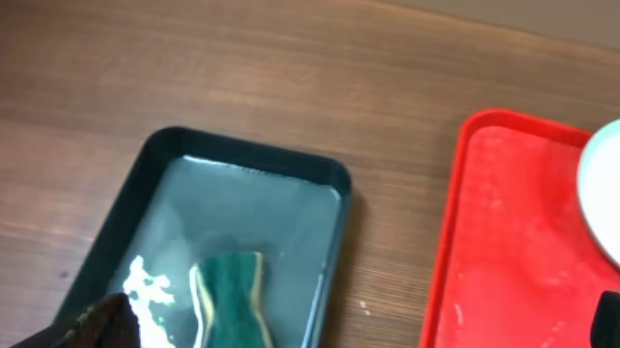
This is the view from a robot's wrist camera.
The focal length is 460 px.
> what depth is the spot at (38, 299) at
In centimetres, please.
It's about 39.2 centimetres away.
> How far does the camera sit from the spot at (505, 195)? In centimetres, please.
Depth: 42.7 centimetres.
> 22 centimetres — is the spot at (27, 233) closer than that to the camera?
Nope
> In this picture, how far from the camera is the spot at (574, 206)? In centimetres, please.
It's roughly 42.0 centimetres from the lens.
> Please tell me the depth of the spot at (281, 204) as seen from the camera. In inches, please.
It's about 16.8 inches away.
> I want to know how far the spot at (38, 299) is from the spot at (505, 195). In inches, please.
About 16.3 inches apart.
